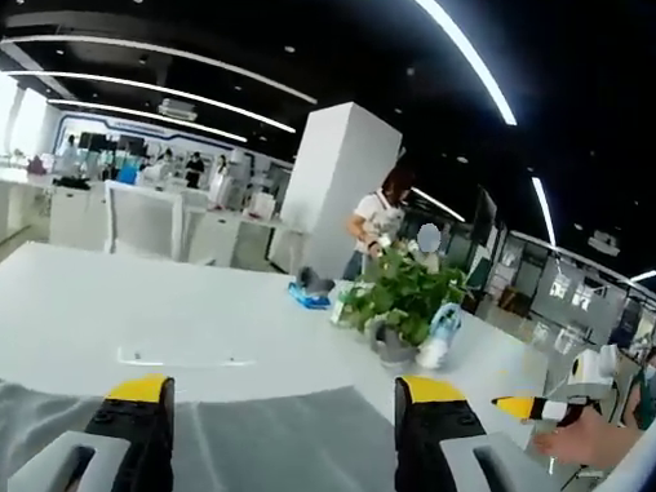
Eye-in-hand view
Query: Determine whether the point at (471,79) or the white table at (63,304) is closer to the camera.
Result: the white table at (63,304)
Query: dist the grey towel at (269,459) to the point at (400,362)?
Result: 46.2 cm
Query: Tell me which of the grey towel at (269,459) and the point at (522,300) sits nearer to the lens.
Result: the grey towel at (269,459)
